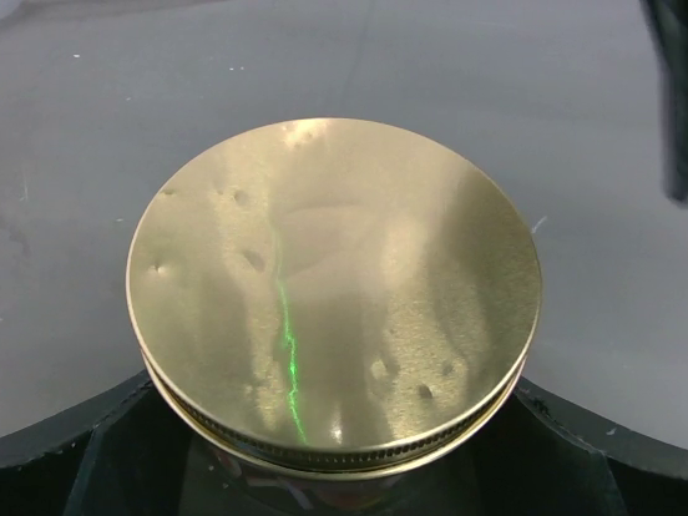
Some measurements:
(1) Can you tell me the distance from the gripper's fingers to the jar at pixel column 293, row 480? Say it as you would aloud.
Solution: six centimetres
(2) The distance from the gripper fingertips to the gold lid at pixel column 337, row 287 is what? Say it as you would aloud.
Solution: six centimetres
